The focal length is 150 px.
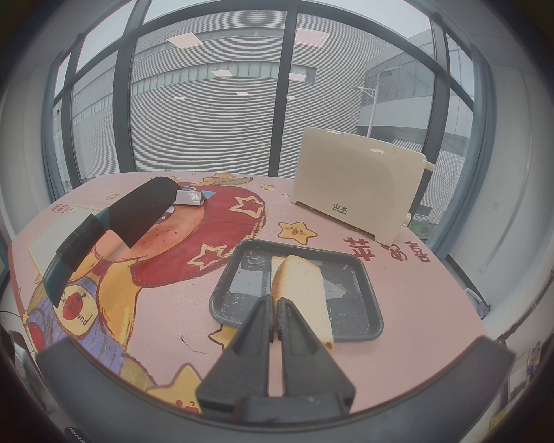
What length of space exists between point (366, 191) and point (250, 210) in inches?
8.27

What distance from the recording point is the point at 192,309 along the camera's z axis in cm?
11.7

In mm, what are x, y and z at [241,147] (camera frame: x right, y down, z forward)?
(-280, -598, 1108)

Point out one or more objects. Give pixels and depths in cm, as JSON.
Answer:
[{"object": "dark tray", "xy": [361, 299], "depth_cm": 14.0}]

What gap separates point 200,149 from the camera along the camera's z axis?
109.9 cm

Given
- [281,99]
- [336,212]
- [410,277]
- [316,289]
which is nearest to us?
[316,289]

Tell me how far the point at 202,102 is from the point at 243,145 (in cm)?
48.9

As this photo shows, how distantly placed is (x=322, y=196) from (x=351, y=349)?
0.796 feet

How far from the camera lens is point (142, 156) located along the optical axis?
1.075 metres

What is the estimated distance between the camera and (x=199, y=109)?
92.5cm

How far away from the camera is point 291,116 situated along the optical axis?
35.16 inches

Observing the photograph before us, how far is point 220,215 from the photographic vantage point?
0.261 m

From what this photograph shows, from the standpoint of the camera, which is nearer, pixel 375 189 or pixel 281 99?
pixel 375 189

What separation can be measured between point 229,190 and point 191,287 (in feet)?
0.886

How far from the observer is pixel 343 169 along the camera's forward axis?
0.236 meters

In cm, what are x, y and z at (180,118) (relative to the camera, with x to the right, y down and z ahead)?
(-78.2, -84.7, 94.5)

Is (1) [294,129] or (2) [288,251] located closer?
(2) [288,251]

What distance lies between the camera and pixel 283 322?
69mm
